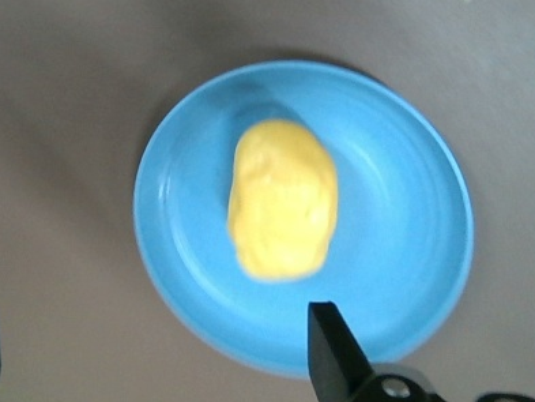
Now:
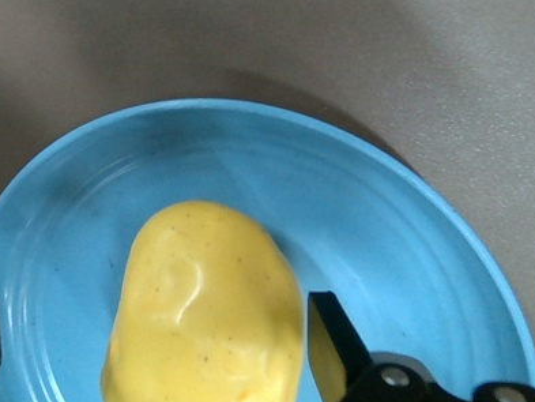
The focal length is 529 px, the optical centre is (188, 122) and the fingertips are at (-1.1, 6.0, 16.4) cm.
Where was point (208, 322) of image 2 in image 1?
[284, 178]
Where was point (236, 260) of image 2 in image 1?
[295, 147]
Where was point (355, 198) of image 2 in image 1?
[359, 109]
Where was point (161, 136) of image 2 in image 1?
[241, 89]
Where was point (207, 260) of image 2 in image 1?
[279, 149]
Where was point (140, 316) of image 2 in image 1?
[248, 180]
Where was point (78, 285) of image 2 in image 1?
[198, 187]
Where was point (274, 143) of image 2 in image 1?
[308, 84]
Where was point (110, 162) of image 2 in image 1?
[212, 109]
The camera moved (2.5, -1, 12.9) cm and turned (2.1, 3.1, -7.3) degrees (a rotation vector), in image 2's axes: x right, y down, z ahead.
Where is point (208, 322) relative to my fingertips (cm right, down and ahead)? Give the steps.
Same point in image 1: (284, 178)
Lens distortion: small
Without the rotation = (284, 178) rotated by (-2.1, -3.1, 7.3) degrees = (246, 207)
Shift in y = 207 - 322 = -115 px
Pixels from centre = 207 - 122 = 85 px
Depth = (focal length × move down - pixels from centre × move ahead) / shift = (529 × (-1) - 85 × 12.9) / (-115) = (-529 - 1096.5) / (-115) = -1625.5 / (-115) = 14.1 cm
Right of the camera = (x - centre x) × depth / focal length = (208 - 188) × 14.1 / 529 = 0.5 cm
Down from the camera = (y - centre y) × depth / focal length = (322 - 122) × 14.1 / 529 = 5.3 cm
Offset = (right, down, depth) - fingertips = (0.5, 5.3, 14.1) - (-1.1, 6.0, 16.4) = (1.6, -0.7, -2.3) cm
If I closed now, would that point be between the fingertips? yes
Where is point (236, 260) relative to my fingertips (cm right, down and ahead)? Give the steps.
Same point in image 1: (295, 147)
Lens distortion: small
Without the rotation = (295, 147) rotated by (-2.1, -3.1, 7.3) degrees = (261, 178)
Shift in y = 178 - 260 = -82 px
Pixels from centre = 178 - 122 = 56 px
Depth = (focal length × move down - pixels from centre × move ahead) / shift = (529 × (-1) - 56 × 12.9) / (-82) = (-529 - 722.4) / (-82) = -1251.4 / (-82) = 15.3 cm
Right of the camera = (x - centre x) × depth / focal length = (236 - 188) × 15.3 / 529 = 1.4 cm
Down from the camera = (y - centre y) × depth / focal length = (260 - 122) × 15.3 / 529 = 4.0 cm
Offset = (right, down, depth) - fingertips = (1.4, 4.0, 15.3) - (-1.1, 6.0, 16.4) = (2.5, -2.0, -1.1) cm
If I closed now, would that point be between the fingertips? no
